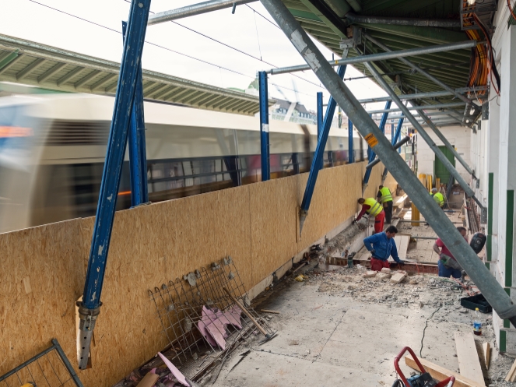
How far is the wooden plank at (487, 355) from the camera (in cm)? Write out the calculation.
Opposite edges: (487, 341), (487, 370)
Real size ~ 34.1 cm
Size in the image = 370 - 341 = 29 px
Focal length ~ 450 px
Distance = focal length * real size / size in the image = 450 * 34.1 / 29 = 529.1 cm
